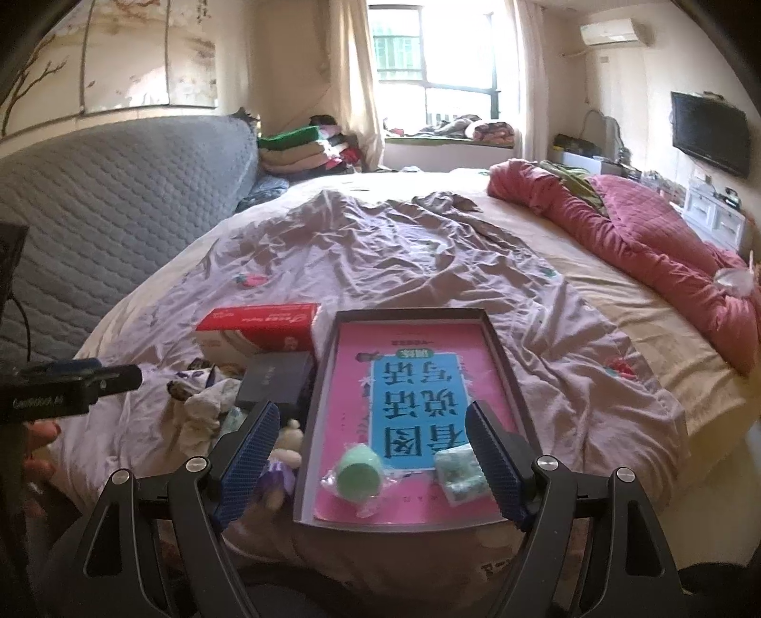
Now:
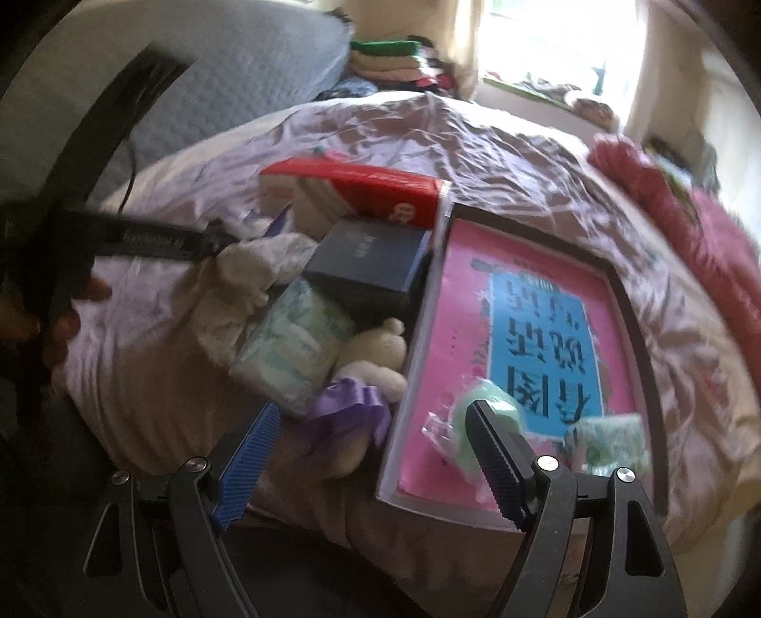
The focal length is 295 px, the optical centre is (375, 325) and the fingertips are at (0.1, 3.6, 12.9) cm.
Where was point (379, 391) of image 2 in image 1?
[284, 463]
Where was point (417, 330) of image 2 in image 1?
[310, 422]
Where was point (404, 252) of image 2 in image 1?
[294, 373]
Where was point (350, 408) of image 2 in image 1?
[266, 474]
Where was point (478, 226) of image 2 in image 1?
[362, 323]
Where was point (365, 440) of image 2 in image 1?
[281, 491]
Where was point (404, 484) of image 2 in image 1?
[317, 513]
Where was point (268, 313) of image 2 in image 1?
[221, 432]
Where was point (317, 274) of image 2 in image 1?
[243, 402]
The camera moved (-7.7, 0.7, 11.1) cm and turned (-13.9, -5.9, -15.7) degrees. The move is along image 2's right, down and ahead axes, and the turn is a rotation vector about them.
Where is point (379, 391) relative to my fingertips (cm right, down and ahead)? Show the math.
In image 1: (284, 463)
Lens distortion: too large to triangulate
Estimated depth ≈ 13.6 cm
Right of the camera = (x - centre x) * depth / focal length = (379 - 375) * 13.6 / 295 = 0.2 cm
Down from the camera = (y - centre y) * depth / focal length = (391 - 325) * 13.6 / 295 = 3.0 cm
Offset = (right, down, depth) - fingertips = (0.2, 3.0, 13.6) - (0.1, 3.6, 12.9) = (0.1, -0.6, 0.7) cm
Is that point where the fingertips would close? maybe
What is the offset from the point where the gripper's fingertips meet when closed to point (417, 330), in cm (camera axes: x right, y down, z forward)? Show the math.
In image 1: (310, 422)
Lens distortion: too large to triangulate
Estimated depth ≈ 18.2 cm
Right of the camera = (x - centre x) * depth / focal length = (417 - 375) * 18.2 / 295 = 2.6 cm
Down from the camera = (y - centre y) * depth / focal length = (330 - 325) * 18.2 / 295 = 0.3 cm
Offset = (right, down, depth) - fingertips = (2.6, 0.3, 18.2) - (0.1, 3.6, 12.9) = (2.5, -3.3, 5.3) cm
Is that point where the fingertips would close? no
